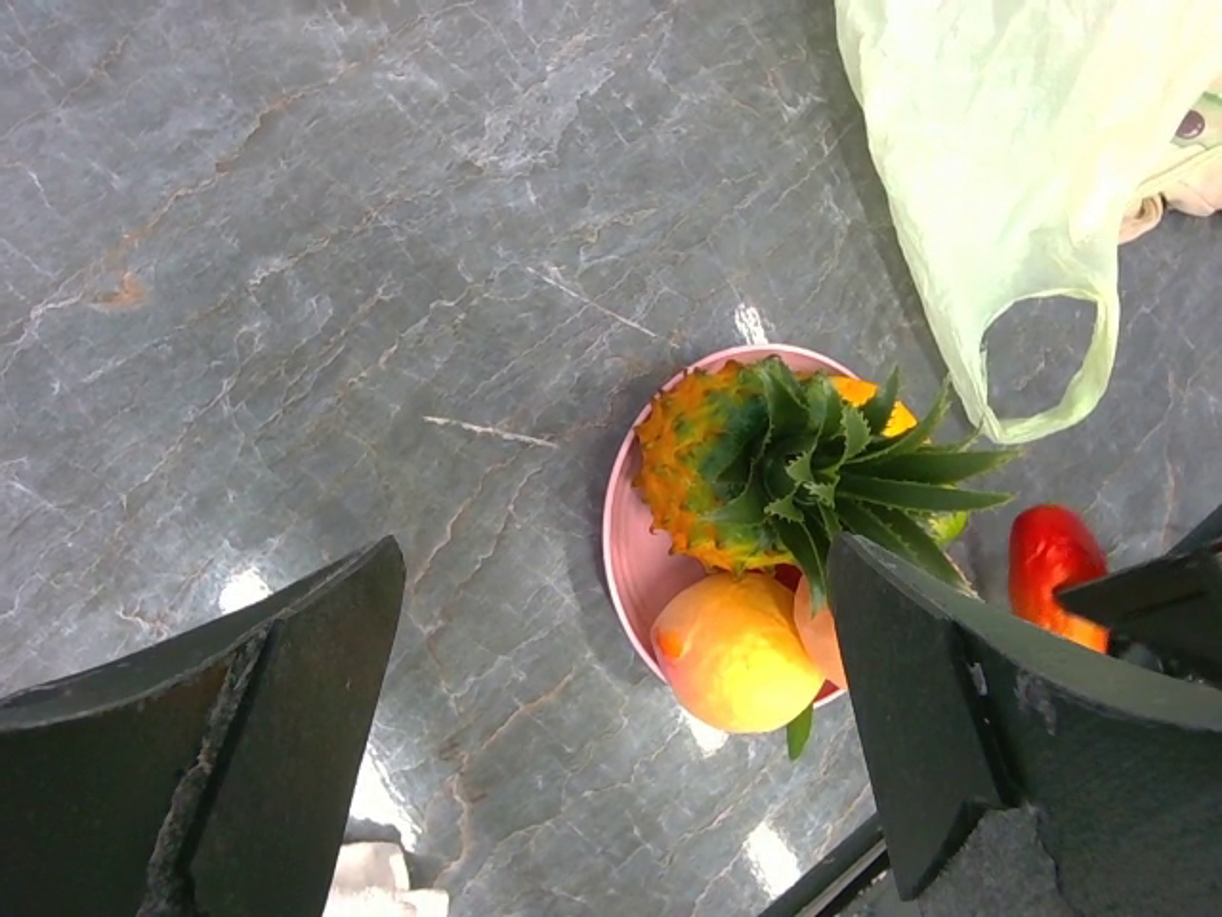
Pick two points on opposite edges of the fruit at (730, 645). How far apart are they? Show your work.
Physical span ≈ 7.4 cm
Opposite edges: (706, 577), (762, 731)
Apparent span = √((762 - 706)² + (731 - 577)²) = 164 px
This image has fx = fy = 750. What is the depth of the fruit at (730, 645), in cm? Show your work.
Depth = focal length · physical span / apparent span = 750 · 7.4 / 164 = 33.8 cm
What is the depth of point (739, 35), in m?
0.433
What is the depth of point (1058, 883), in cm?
7.3
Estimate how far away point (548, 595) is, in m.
0.382
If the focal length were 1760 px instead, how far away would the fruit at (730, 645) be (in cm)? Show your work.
Depth = focal length · physical span / apparent span = 1760 · 7.4 / 164 = 79.4 cm
